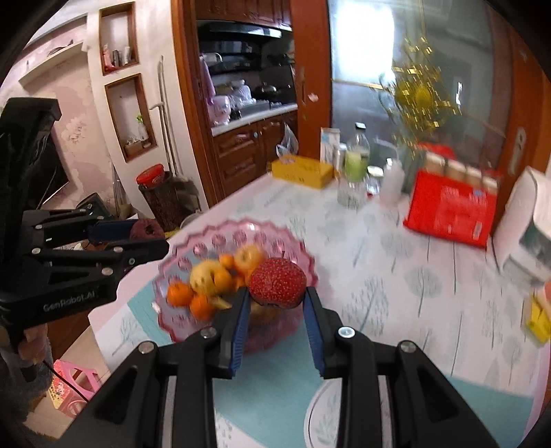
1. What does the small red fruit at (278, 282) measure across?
1.2 in
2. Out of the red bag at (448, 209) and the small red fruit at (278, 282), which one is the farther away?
The red bag
